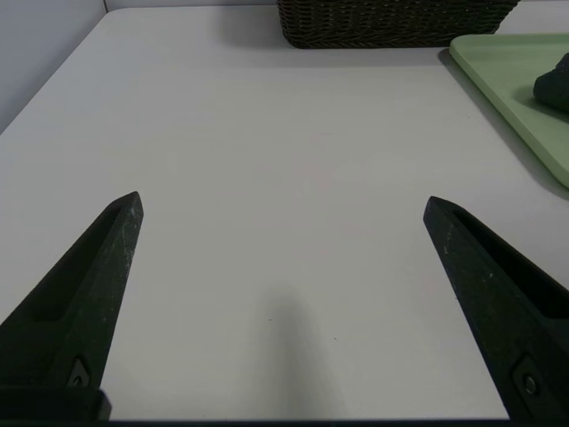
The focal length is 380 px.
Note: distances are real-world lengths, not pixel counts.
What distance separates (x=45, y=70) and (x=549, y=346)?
19.13 inches

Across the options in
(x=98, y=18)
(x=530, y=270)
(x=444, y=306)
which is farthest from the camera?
(x=98, y=18)

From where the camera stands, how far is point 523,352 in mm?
82

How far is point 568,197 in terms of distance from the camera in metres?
0.273

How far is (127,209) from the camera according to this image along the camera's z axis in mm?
108

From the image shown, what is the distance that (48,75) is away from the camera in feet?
1.324

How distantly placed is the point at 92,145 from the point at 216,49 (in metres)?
0.212

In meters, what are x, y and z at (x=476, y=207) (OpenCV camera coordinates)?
(0.126, -0.004, 0.264)

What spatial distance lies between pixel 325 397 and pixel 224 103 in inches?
10.63

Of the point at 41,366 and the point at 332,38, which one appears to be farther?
the point at 332,38

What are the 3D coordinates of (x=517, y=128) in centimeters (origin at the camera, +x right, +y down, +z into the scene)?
(18.7, -6.8, 32.3)

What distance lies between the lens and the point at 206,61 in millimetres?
419

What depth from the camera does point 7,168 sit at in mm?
276

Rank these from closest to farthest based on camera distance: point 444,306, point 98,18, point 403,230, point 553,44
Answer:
point 444,306
point 403,230
point 553,44
point 98,18

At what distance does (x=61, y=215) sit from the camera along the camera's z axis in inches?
9.60

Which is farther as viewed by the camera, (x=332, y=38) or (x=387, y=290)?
(x=332, y=38)

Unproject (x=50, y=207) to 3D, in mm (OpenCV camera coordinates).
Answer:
(-161, -4, 249)

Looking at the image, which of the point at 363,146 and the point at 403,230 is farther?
the point at 363,146

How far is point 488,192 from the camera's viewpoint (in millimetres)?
275

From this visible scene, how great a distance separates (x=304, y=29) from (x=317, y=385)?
37.3 cm

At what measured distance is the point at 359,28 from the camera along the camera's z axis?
424 mm

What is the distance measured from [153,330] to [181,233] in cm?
6.7

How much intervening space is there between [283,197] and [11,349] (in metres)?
0.209
